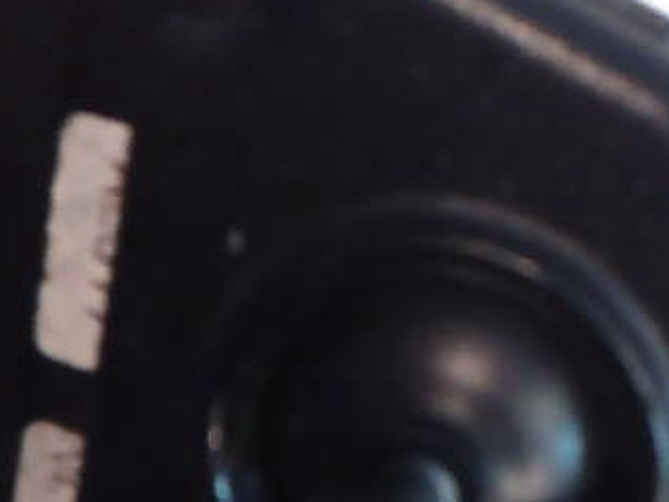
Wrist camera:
### Can you tell how far the surface at (134,388) is from the camera? Reply in plain English.
It's about 6.6 centimeters away.

### How far does the camera sit from the surface at (569,446)? Reply in plain English.
Estimated at 6.0 centimeters.

### Find the distance between the surface at (205,63) and the camera. Reply in plain English.
Its depth is about 6.3 centimeters.

